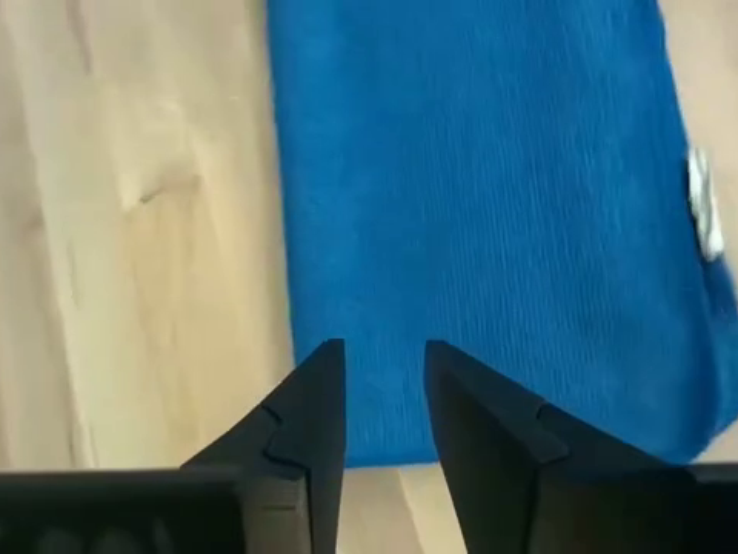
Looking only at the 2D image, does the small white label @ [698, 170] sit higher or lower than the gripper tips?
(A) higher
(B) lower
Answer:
A
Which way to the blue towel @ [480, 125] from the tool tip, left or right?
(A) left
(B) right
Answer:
B
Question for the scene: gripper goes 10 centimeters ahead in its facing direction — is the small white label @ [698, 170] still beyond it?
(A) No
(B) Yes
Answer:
A
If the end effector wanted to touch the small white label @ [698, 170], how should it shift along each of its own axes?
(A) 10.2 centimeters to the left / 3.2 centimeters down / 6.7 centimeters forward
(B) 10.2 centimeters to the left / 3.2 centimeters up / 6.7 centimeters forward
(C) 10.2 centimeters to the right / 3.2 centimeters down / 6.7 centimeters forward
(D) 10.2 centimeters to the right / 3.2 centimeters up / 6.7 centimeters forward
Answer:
D
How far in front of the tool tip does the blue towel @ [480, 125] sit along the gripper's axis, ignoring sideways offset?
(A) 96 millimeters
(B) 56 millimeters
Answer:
A
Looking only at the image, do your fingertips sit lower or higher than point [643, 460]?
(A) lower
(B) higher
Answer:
B
